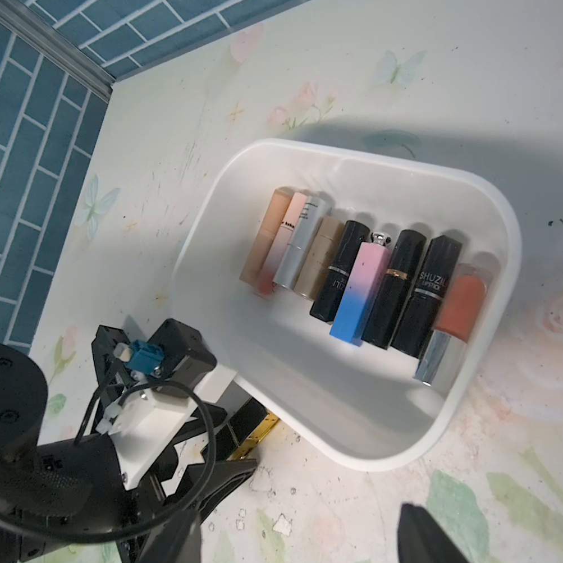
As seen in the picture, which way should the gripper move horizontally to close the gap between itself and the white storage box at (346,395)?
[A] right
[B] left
[A]
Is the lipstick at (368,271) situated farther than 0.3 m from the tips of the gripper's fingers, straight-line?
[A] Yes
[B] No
[B]
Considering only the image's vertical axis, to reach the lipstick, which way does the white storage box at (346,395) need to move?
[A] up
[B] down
[A]
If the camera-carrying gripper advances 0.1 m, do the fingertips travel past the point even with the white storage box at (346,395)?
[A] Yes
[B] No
[B]
